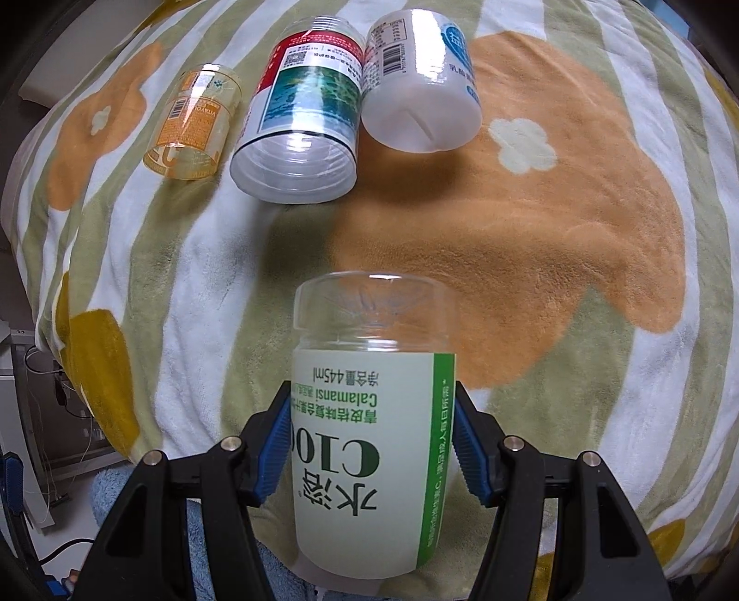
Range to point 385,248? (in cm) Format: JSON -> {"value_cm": 13.6}
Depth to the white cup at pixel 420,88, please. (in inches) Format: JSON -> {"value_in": 3.6}
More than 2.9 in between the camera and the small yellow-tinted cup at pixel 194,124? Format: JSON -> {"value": true}
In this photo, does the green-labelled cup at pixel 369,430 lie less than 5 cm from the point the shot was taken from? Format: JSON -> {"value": false}
